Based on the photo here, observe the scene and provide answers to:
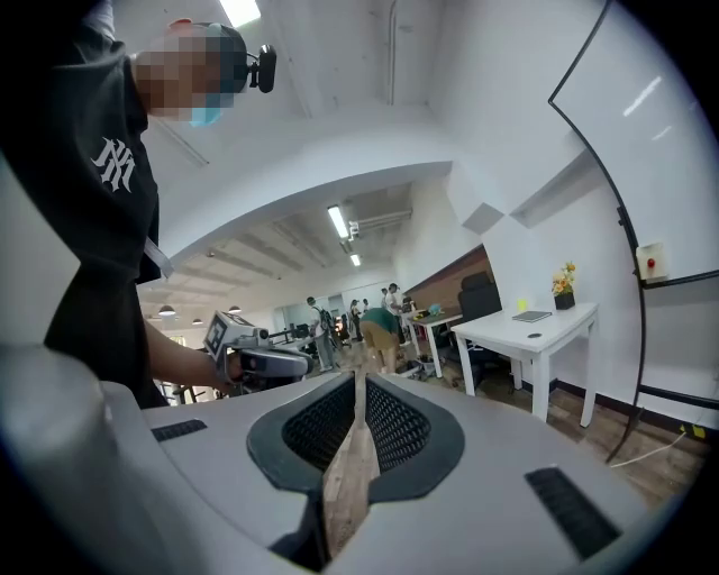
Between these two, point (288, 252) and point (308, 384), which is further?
point (288, 252)

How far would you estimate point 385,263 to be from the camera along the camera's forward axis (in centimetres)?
511.0

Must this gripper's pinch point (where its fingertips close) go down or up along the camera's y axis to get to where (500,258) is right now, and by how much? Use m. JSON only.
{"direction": "up", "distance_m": 0.319}

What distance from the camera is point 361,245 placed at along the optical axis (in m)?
4.575

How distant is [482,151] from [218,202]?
2.549 meters

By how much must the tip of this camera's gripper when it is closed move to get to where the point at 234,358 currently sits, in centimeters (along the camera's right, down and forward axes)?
(-18.5, 5.2, 10.4)

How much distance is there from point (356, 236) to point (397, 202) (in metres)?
1.187

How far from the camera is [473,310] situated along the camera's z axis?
1662 millimetres

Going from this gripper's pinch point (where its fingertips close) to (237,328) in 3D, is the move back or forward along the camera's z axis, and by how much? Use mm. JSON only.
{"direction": "forward", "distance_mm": 129}

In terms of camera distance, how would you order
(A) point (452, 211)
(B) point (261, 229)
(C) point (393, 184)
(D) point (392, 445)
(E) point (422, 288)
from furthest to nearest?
(E) point (422, 288) > (B) point (261, 229) > (A) point (452, 211) > (C) point (393, 184) > (D) point (392, 445)

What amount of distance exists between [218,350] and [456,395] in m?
0.304

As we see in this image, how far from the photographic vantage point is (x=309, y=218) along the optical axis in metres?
3.513

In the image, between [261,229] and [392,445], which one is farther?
[261,229]

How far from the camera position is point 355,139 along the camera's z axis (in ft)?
4.160

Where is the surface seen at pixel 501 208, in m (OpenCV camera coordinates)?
(1.099, -0.634, 1.009)

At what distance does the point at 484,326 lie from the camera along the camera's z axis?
0.952 m

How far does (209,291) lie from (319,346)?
455.9 cm

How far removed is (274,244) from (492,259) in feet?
14.878

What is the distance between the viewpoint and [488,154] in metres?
0.924

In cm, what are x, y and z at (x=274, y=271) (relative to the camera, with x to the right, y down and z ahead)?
(-276.6, -59.6, 507.2)

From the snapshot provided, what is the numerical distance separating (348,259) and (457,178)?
13.492ft

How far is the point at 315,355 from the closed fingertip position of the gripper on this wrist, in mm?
4356

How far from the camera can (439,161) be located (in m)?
1.203

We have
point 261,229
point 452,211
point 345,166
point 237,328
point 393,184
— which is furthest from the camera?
point 261,229

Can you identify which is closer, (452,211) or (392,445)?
(392,445)

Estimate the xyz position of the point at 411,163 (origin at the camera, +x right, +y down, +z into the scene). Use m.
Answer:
(0.442, -1.091, 1.221)

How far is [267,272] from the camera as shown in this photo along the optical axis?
4931mm
